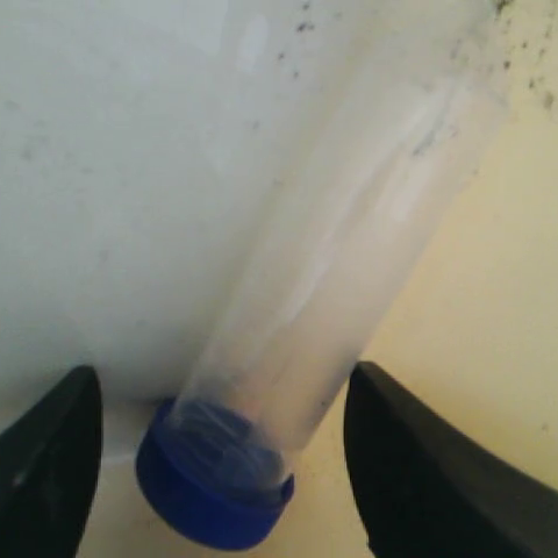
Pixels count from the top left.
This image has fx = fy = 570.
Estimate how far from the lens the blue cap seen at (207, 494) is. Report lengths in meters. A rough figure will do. Looks like 0.11 m.
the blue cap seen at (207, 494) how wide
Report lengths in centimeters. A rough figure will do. Probably around 3 cm.
